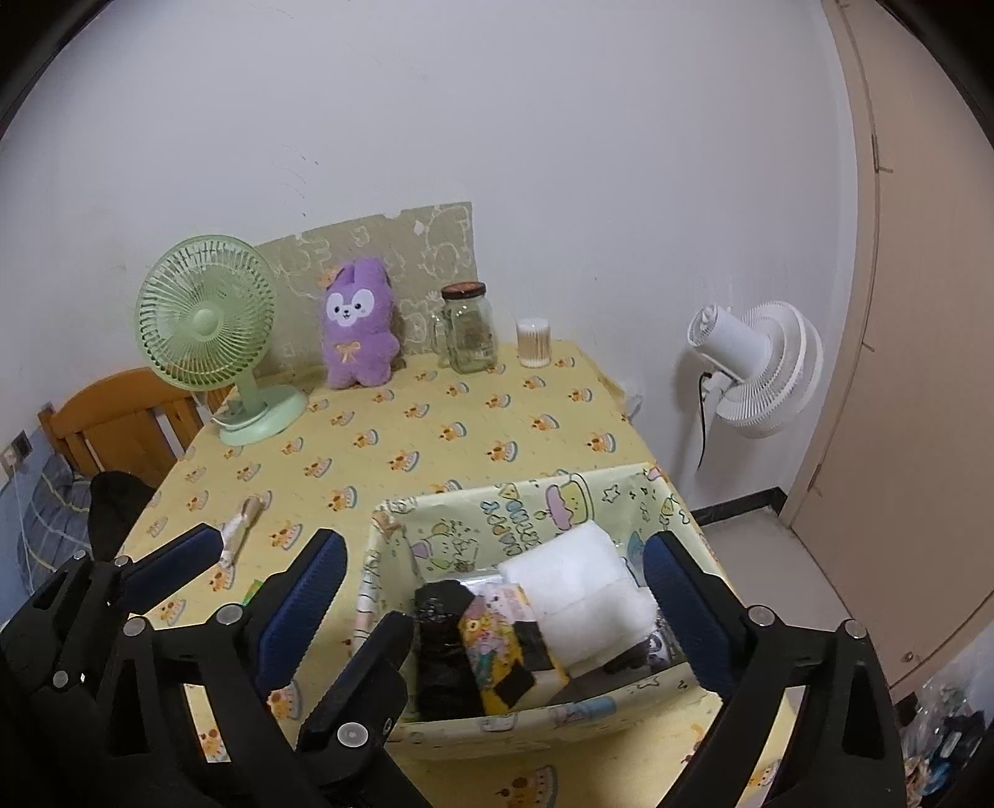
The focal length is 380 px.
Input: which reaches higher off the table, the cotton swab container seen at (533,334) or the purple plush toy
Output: the purple plush toy
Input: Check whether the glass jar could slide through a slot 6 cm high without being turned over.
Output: no
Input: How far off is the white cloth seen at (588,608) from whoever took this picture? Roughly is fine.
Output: about 20 cm
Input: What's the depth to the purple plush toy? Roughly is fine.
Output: about 59 cm
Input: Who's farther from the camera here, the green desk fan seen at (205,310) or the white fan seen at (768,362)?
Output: the white fan
